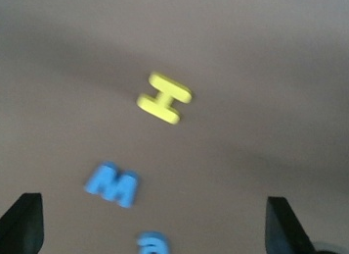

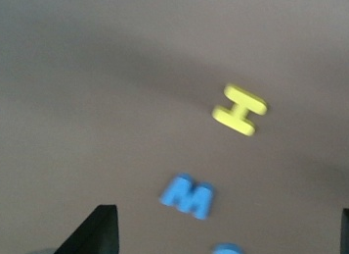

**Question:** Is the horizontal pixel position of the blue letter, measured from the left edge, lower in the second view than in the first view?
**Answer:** no

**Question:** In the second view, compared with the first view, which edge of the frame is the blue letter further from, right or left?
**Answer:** left

